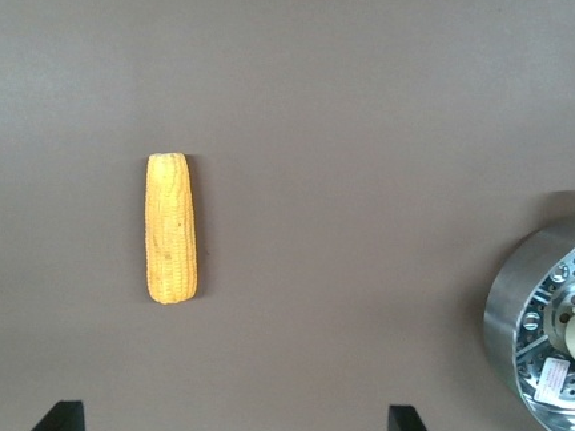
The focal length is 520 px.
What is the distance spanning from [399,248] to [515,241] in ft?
0.42

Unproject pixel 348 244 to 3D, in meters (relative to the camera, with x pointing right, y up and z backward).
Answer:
(0.066, -0.031, -0.562)

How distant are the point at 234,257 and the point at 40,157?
232mm

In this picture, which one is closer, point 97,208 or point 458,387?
point 97,208

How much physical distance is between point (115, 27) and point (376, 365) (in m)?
0.46

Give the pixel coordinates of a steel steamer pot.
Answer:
[525, 307]

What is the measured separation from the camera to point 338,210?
556 mm

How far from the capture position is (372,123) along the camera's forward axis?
0.54m

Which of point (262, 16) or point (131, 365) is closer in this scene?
point (262, 16)

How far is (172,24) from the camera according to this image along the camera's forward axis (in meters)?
0.52

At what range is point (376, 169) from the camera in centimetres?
55.0

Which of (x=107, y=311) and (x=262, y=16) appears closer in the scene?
(x=262, y=16)

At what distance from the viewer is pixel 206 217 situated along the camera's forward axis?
0.55 meters

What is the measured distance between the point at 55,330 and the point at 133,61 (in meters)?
0.31

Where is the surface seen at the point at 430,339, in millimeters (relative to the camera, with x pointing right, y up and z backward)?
(162, -141, -582)

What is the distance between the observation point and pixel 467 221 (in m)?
0.56

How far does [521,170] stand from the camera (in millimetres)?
554

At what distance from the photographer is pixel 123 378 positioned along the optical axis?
1.904 ft
